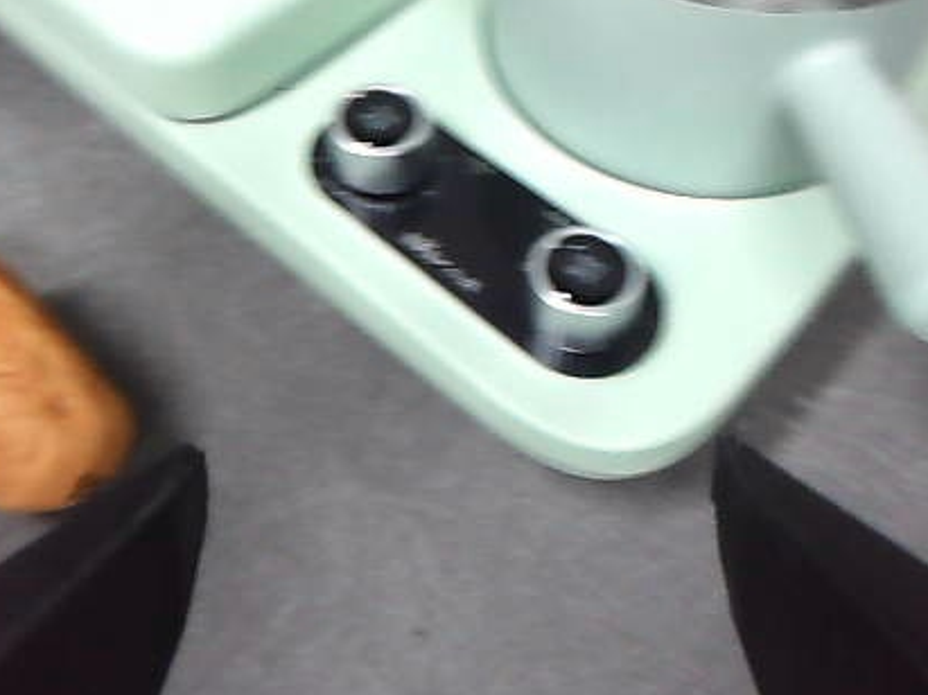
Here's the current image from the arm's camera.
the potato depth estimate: 30 centimetres
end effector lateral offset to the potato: 13 centimetres left
